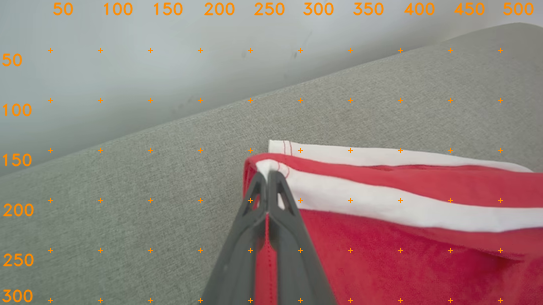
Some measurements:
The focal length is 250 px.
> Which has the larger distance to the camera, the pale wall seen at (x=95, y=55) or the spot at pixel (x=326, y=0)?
The spot at pixel (x=326, y=0).
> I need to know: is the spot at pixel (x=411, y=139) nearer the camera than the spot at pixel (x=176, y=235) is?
No.
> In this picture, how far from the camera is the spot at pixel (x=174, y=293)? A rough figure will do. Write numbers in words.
One hundred thirty-three millimetres.
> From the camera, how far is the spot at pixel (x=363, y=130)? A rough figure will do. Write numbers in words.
Two hundred sixteen millimetres.
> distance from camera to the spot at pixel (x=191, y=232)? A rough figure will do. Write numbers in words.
One hundred fifty-two millimetres.
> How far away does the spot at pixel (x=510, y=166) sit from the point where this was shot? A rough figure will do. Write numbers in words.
Two hundred seven millimetres.
